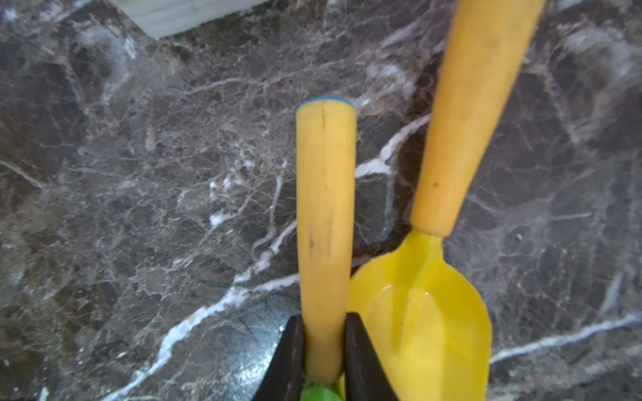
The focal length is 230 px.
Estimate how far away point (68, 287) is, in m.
0.131
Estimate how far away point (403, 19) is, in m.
0.112
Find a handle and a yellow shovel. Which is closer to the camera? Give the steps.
Handle: pixel (493, 25), depth: about 7.9 cm
Yellow shovel: pixel (418, 304), depth: about 10.8 cm
Comparison: 7.9 < 10.8
Answer: handle
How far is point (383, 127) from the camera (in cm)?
11.4
